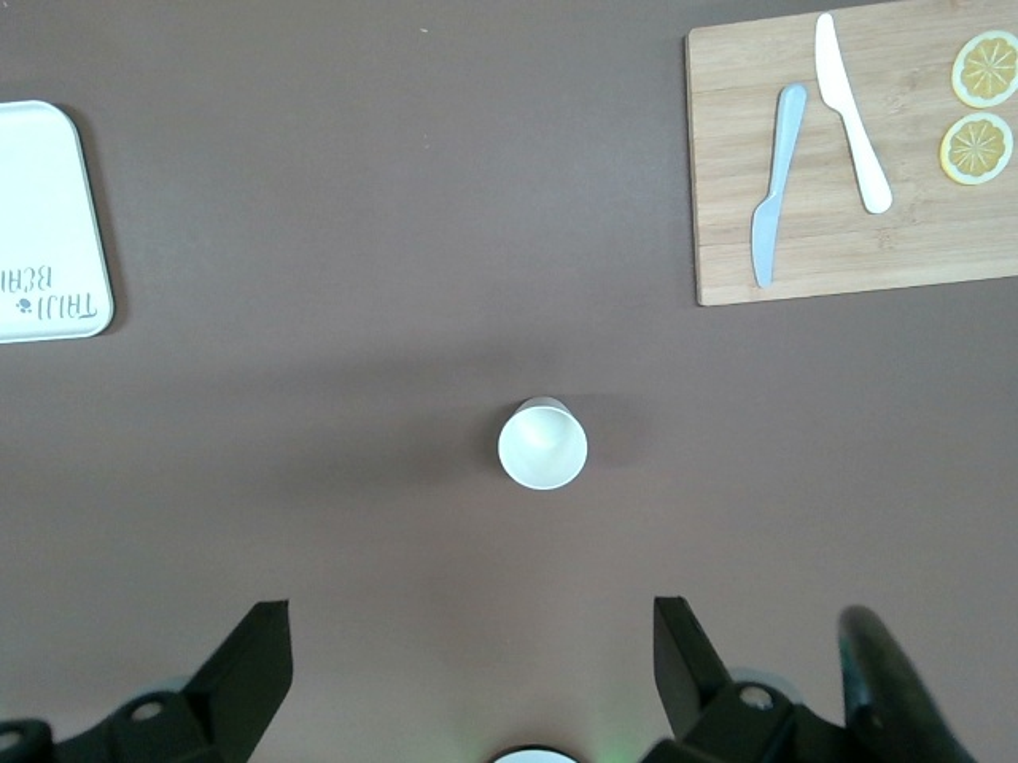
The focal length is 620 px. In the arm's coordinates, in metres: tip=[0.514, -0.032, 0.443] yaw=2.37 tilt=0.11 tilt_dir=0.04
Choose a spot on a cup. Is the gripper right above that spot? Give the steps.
Cup: at (543, 441)
Where the gripper would land: (530, 356)
Gap right in the picture ≈ 0.012 m
Gap up in the picture ≈ -0.070 m
Picture right, in the arm's axes = (cos(yaw), sin(yaw)) = (cos(2.37), sin(2.37)) = (-0.717, 0.697)
Picture up, in the arm's axes = (-sin(yaw), cos(yaw)) = (-0.697, -0.717)
Move = gap right × picture right + gap up × picture up = 0.012 × (-0.717, 0.697) + (-0.070) × (-0.697, -0.717) = (0.040, 0.059) m
New position = tip + move = (0.514, -0.032) + (0.040, 0.059) = (0.554, 0.027) m
Length of the move = √(0.040² + 0.059²) = 0.071 m
Lined up (within 0.02 m)? 0.071 ≥ 0.02, so no
